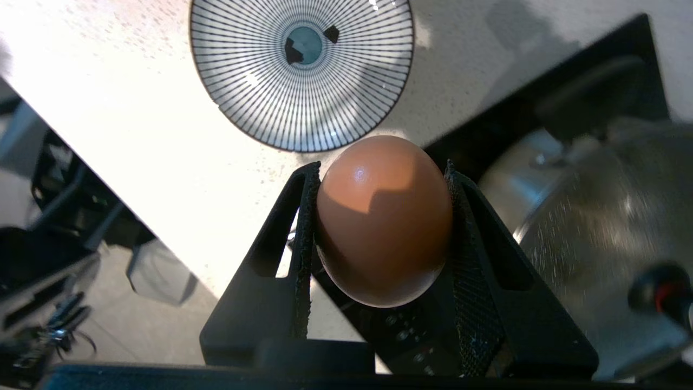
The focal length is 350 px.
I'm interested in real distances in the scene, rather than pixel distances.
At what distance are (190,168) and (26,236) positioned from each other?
65.7cm

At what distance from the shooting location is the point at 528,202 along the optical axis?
26.6 cm

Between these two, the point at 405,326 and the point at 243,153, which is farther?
the point at 405,326

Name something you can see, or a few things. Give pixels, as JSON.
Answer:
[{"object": "egg", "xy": [384, 219]}]

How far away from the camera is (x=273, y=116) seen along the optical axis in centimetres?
31.3

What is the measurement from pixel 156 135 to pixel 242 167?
0.265ft

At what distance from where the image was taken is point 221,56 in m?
0.290

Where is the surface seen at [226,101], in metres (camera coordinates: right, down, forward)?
(-0.105, -0.081, 0.296)

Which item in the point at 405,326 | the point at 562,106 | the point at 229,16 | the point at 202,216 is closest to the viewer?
the point at 562,106

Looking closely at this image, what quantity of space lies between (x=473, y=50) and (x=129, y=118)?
1.056 feet

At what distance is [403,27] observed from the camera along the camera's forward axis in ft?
0.949

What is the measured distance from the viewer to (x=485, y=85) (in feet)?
1.126

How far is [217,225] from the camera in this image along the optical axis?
355mm

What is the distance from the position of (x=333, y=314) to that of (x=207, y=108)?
0.874 feet

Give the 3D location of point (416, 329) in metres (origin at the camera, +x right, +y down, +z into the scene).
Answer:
(0.083, 0.166, 0.436)

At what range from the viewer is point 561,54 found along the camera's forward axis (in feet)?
1.126

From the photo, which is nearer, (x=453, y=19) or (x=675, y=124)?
(x=675, y=124)

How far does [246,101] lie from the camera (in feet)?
1.002
